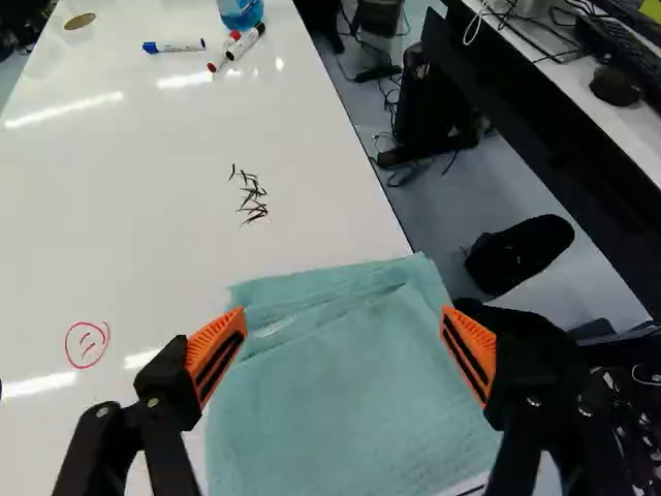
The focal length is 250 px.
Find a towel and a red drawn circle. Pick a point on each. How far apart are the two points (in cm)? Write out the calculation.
Towel: pixel (346, 388), depth: about 21.7 cm
Red drawn circle: pixel (88, 344), depth: about 24.9 cm
Difference in the image plane: about 26.8 cm
Depth difference = 24.9 - 21.7 = 3.2 cm
Total distance = sqrt(difference in the image plane^2 + depth difference^2) = sqrt(26.8^2 + 3.2^2) = 27.0 cm
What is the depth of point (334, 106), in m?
0.400
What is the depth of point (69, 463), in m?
0.080
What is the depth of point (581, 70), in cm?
43.8
